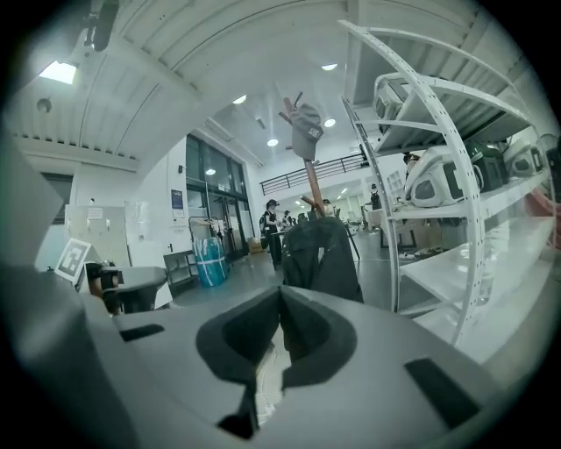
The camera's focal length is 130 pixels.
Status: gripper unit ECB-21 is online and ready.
Straight-line distance, the grey cap at (305, 118) to the spot at pixel (366, 188)? Answer: 5.91 m
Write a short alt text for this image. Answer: Wide-angle gripper view of a workspace with a coat rack and white shelving.
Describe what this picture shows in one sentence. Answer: A fisheye view over a gripper shows a bright indoor space with a coat rack holding a cap and dark clothing, white metal shelves on the right, a blue barrel-like container on the left, and people in the background.
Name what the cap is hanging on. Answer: A wooden coat rack
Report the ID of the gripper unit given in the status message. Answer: The gripper unit's ID is ECB-21.
